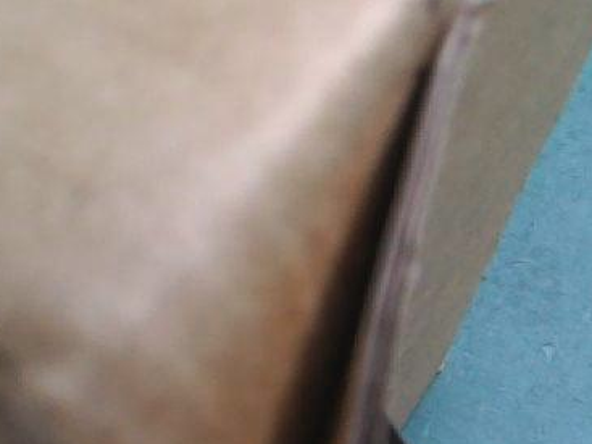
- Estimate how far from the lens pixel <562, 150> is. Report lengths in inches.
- about 10.3 inches
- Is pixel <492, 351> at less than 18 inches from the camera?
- yes
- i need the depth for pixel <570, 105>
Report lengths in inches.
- about 10.6 inches
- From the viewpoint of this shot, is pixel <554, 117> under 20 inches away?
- yes
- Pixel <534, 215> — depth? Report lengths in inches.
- about 9.9 inches
